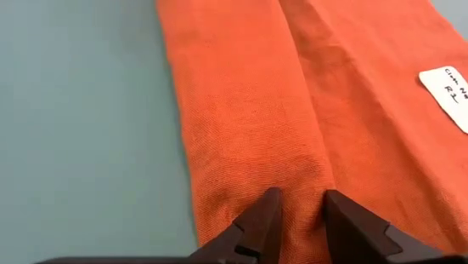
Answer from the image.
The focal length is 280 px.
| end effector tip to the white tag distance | 12.3 centimeters. |
